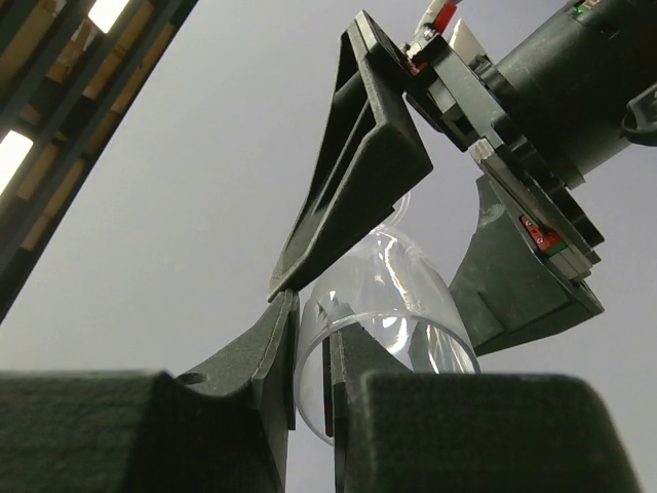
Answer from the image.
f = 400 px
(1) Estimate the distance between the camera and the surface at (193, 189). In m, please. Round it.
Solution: Roughly 0.77 m from the viewpoint.
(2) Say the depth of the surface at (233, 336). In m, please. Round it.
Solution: The surface at (233, 336) sits about 0.71 m away.
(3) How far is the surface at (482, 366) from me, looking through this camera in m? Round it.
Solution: 0.66 m, roughly.
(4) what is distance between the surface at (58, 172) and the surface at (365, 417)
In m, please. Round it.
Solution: The distance is about 2.33 m.
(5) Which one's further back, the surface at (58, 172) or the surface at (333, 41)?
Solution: My answer is the surface at (58, 172).
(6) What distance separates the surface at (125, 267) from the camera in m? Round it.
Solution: Roughly 0.77 m.
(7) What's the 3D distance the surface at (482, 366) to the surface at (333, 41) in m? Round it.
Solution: ~0.64 m
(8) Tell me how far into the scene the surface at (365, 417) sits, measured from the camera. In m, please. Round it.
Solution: Around 0.03 m.
